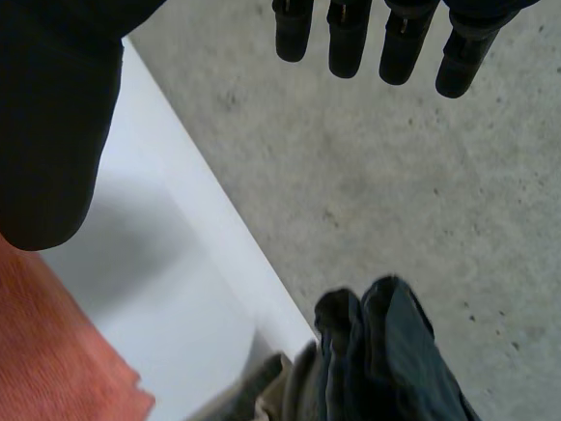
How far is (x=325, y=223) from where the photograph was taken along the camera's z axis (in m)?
0.534

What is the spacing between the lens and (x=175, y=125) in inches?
19.44

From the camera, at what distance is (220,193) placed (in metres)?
0.518

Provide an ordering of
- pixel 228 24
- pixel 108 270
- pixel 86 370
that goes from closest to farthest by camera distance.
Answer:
pixel 86 370 → pixel 108 270 → pixel 228 24

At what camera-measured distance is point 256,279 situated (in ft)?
1.504

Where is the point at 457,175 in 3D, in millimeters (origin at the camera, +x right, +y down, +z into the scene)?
(233, -47, 504)

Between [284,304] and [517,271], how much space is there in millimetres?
322

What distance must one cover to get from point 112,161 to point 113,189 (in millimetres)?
32

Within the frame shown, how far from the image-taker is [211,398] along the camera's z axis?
9.76 inches

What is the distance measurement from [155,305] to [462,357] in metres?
0.487

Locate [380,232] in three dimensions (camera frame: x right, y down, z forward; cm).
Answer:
(13.9, 3.0, 52.9)

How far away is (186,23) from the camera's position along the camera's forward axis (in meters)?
0.500

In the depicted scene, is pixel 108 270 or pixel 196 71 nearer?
pixel 108 270

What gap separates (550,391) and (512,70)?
0.455 meters

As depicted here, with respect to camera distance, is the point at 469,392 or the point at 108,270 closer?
the point at 108,270

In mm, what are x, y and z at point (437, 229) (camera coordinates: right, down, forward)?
(215, 26, 521)

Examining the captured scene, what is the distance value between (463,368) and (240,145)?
1.499 feet

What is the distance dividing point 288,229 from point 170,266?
0.884 feet

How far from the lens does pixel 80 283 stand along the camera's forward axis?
7.79 inches

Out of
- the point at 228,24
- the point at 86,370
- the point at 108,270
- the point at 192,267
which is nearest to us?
the point at 86,370

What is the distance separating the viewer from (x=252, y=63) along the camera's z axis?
50.2 cm

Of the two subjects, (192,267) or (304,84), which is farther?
(304,84)

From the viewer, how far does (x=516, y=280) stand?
1.718ft
